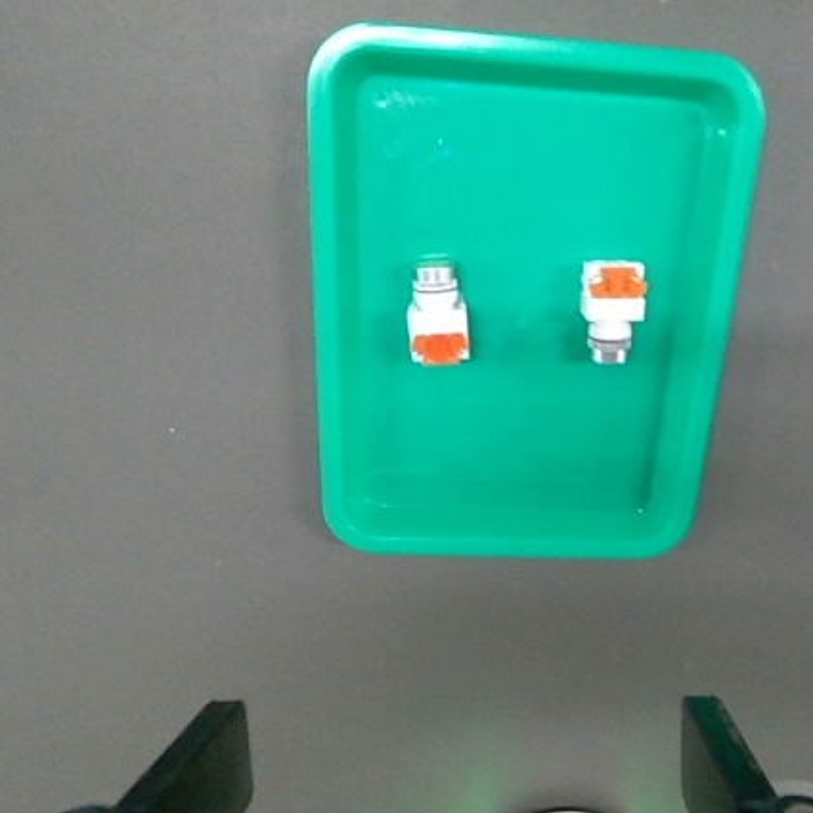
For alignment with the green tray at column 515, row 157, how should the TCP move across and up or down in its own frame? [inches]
right by 0.4 in / up by 9.0 in
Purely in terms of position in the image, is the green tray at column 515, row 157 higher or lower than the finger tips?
higher
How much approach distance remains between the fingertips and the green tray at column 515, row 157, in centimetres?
31.5 cm
